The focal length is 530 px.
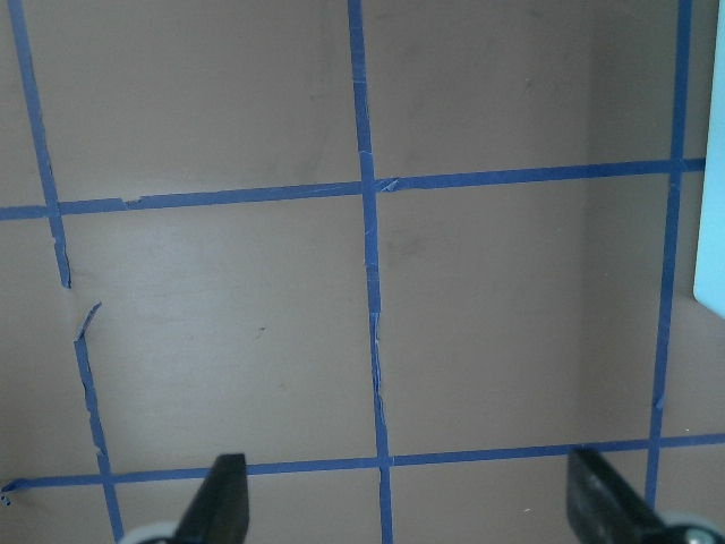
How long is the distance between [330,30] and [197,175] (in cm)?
14.5

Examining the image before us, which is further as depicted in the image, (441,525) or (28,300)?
(441,525)

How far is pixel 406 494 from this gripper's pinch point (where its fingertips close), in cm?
34.7

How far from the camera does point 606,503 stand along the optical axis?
120 mm

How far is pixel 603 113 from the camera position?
39.3cm

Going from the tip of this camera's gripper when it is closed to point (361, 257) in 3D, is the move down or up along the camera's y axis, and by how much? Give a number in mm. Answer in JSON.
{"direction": "up", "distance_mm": 69}

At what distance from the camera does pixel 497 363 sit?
443mm

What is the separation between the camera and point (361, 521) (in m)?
0.482

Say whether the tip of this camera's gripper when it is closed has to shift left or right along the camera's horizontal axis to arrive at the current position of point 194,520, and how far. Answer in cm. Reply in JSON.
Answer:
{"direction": "left", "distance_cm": 4.8}

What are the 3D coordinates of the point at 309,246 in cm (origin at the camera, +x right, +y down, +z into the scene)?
(-4.4, -2.0, 41.8)

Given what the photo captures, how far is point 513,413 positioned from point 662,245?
0.183 m

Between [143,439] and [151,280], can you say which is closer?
[151,280]

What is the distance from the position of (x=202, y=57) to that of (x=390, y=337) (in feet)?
0.846

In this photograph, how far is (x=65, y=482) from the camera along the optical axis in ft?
1.544

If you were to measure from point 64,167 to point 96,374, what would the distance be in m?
0.172

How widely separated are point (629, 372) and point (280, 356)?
0.295 m

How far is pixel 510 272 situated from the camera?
1.390 feet

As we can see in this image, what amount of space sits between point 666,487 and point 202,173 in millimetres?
486

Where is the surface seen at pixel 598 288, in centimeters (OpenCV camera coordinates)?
(19.0, 1.3, 42.7)

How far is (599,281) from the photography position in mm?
426

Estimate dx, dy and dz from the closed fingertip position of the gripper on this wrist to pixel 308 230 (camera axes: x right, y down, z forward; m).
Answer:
(-0.056, -0.090, 0.254)

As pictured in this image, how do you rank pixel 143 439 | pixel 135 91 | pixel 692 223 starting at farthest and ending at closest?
pixel 143 439 > pixel 692 223 > pixel 135 91

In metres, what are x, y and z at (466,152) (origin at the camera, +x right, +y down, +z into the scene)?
(0.077, -0.091, 0.400)

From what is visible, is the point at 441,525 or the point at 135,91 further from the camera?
the point at 441,525

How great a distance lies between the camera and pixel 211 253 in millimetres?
419

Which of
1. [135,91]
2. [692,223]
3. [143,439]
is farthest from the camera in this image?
[143,439]

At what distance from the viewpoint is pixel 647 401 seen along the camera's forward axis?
45.3 cm
